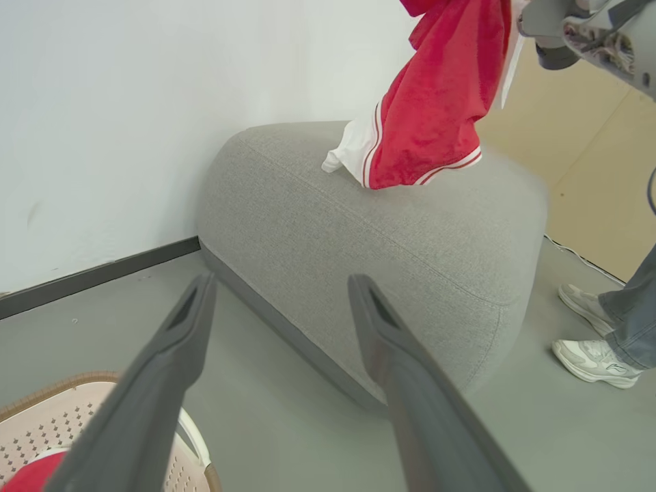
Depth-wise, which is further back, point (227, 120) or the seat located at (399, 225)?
Farther: point (227, 120)

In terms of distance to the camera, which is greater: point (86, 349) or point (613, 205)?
Point (613, 205) is further.

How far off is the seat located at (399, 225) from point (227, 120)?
About 38.7 cm, straight-line.

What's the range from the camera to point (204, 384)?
Point (204, 384) sits about 54.2 cm away.

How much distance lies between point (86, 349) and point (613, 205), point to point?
About 209.8 cm apart.

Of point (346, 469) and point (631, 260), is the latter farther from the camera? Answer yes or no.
Yes.

